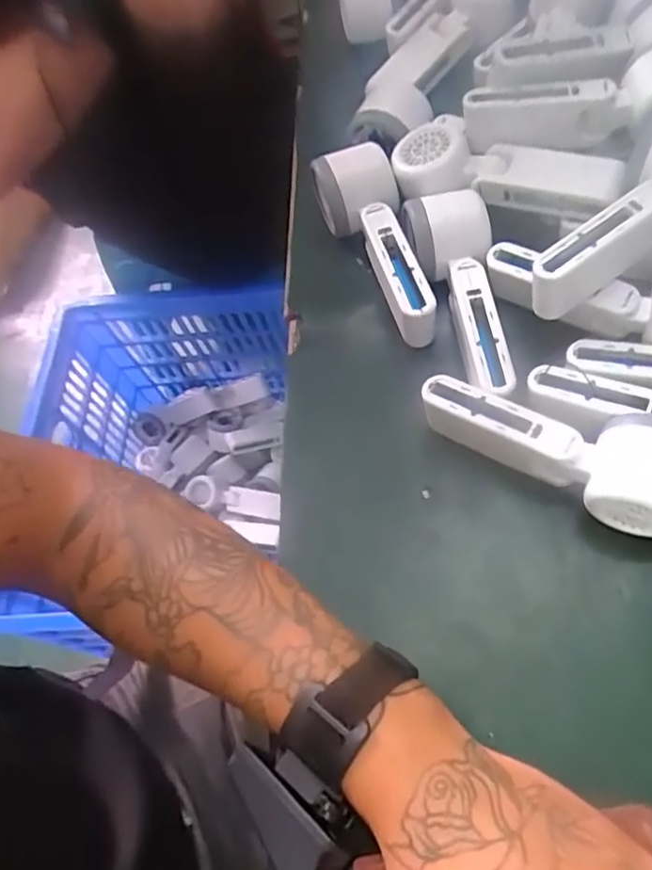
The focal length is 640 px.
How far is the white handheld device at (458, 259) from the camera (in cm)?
43.6
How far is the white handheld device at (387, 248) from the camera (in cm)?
45.3
